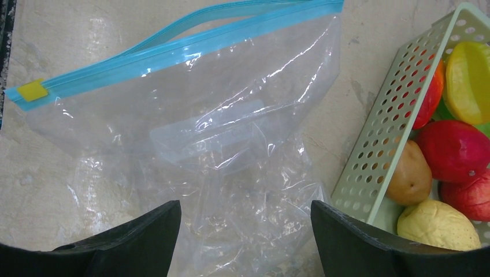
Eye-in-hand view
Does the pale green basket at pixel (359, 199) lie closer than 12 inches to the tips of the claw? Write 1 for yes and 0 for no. 1
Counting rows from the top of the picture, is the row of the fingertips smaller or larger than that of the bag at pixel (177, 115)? larger
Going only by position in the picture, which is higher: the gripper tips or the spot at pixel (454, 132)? the spot at pixel (454, 132)
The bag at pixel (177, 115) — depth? 10.3 inches
